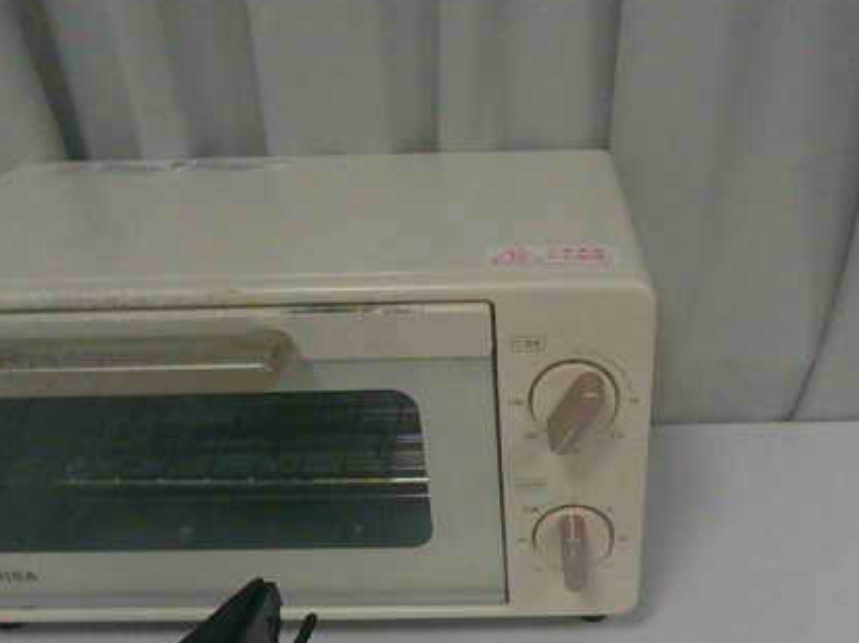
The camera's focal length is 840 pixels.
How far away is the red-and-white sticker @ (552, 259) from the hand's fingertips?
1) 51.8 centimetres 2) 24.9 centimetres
2
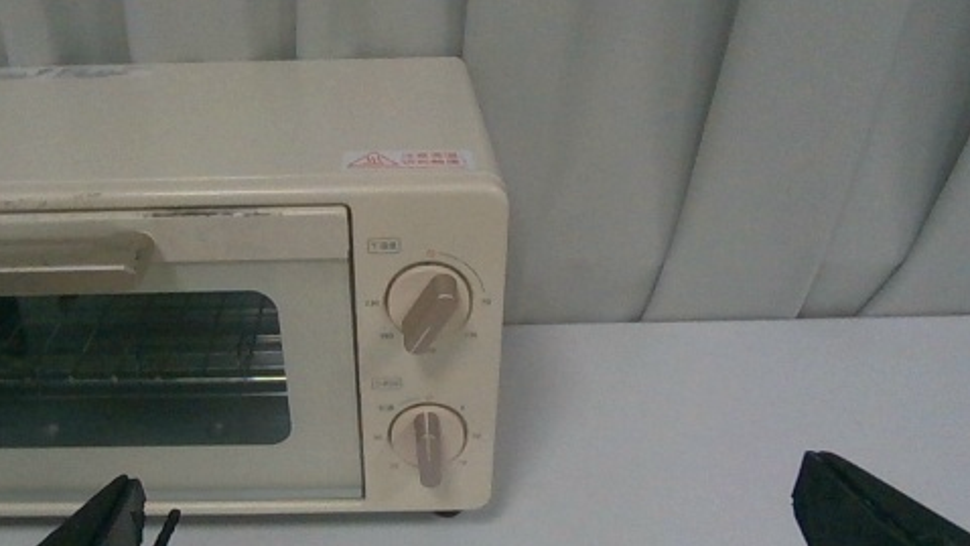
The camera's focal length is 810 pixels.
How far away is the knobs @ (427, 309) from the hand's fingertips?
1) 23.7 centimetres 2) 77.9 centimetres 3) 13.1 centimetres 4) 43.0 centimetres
1
